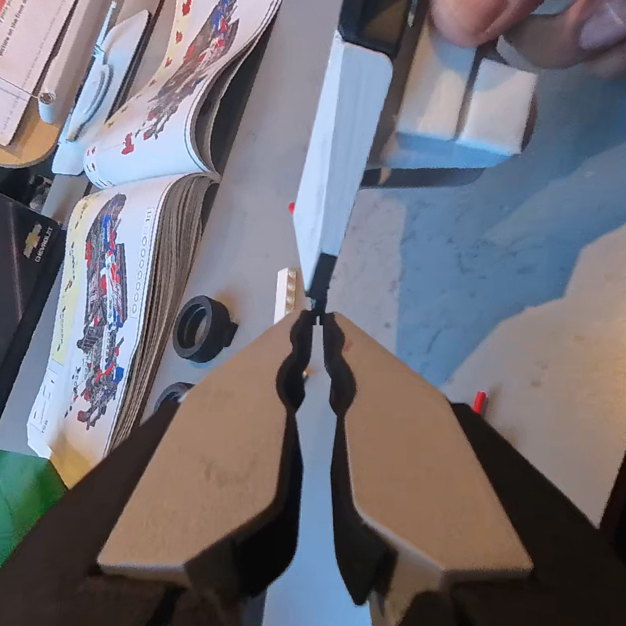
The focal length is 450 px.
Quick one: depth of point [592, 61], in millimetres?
It's about 152 millimetres away.

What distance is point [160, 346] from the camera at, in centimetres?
It's about 32.8 centimetres away.

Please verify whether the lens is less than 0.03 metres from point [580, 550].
No.

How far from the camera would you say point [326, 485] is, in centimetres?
Looks like 19.8 centimetres.

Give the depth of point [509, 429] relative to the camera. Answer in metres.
Somewhere near 0.156 metres.

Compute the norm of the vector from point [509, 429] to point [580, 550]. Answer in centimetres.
Close to 9.9 centimetres.

